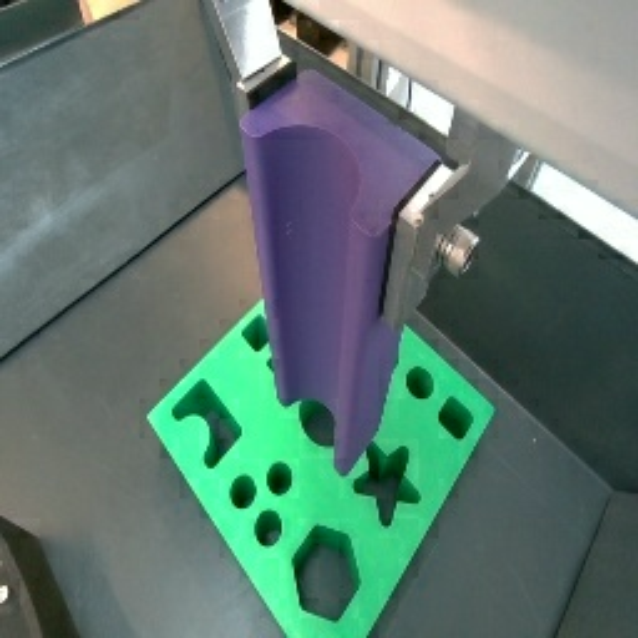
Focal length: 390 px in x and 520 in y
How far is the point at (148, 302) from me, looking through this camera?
about 479 millimeters

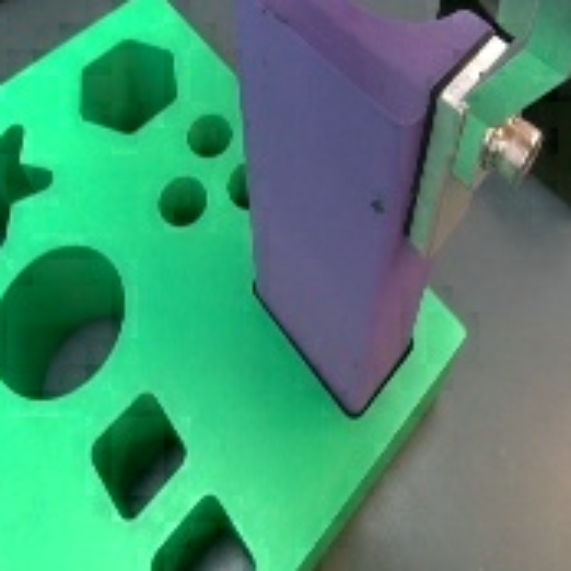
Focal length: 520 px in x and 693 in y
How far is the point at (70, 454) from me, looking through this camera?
about 201 millimeters

